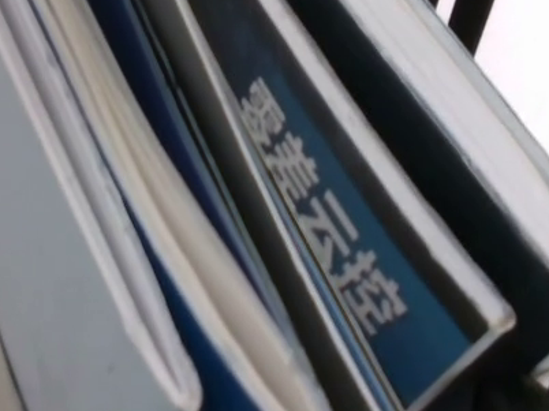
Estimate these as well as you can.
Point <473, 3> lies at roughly 29.0cm from the camera.
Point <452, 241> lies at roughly 10.4cm from the camera.
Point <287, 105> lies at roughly 11.9cm from the camera.
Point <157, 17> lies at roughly 11.1cm from the camera.
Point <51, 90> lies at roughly 10.2cm from the camera.
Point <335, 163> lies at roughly 11.2cm from the camera.
